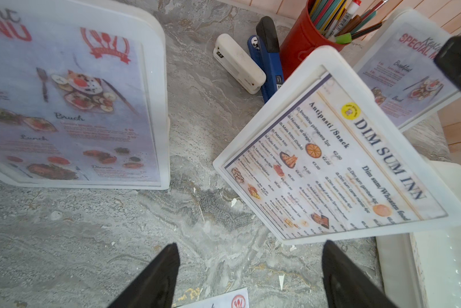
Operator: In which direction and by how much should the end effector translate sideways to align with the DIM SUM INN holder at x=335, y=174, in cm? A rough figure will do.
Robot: 8 cm right
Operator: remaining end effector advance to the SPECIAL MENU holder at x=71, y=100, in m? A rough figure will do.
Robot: about 0.06 m
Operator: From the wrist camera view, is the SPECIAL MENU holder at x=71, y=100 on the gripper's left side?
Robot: yes
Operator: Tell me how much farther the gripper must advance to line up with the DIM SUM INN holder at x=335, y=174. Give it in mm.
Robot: about 84 mm
